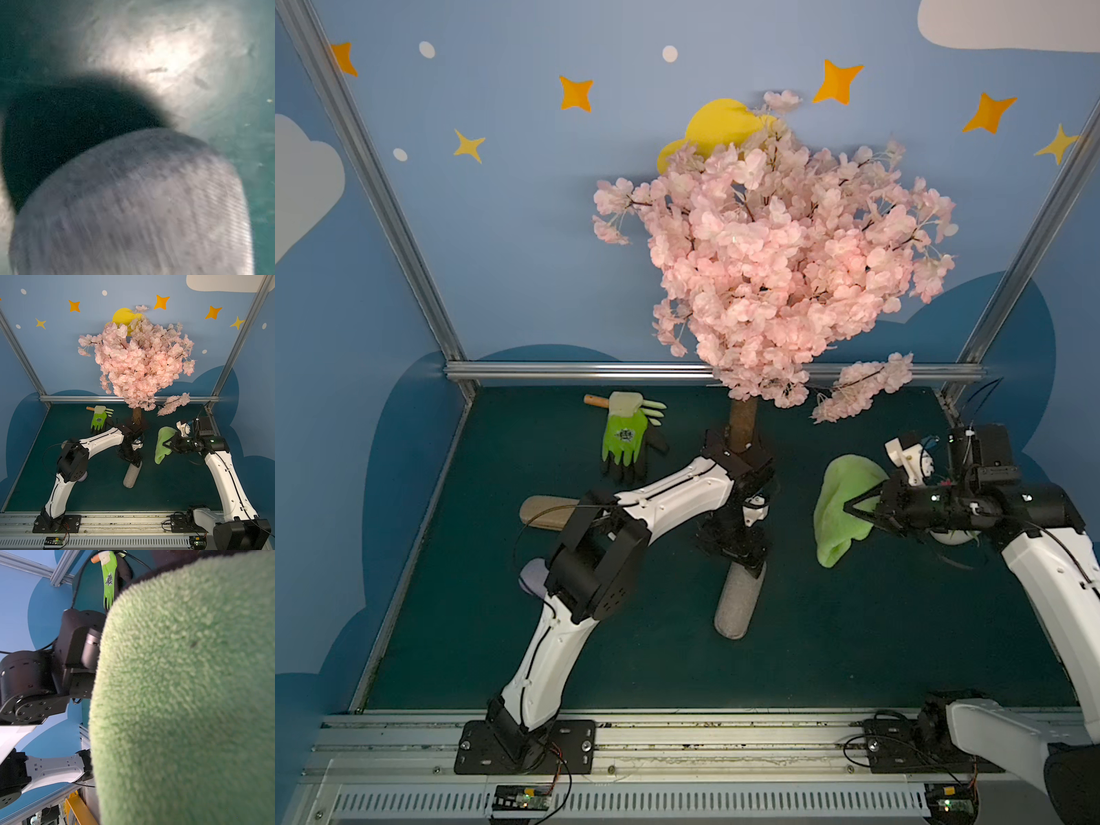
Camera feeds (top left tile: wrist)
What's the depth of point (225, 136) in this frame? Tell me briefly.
Relative to the camera, point (225, 136) sits at a depth of 0.12 m.

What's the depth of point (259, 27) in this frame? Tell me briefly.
Relative to the camera, point (259, 27) sits at a depth of 0.10 m.

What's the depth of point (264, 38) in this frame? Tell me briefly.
Relative to the camera, point (264, 38) sits at a depth of 0.11 m.

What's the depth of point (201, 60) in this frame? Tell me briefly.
Relative to the camera, point (201, 60) sits at a depth of 0.10 m.

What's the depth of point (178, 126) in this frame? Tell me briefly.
Relative to the camera, point (178, 126) sits at a depth of 0.11 m.

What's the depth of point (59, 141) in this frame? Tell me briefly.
Relative to the camera, point (59, 141) sits at a depth of 0.10 m.

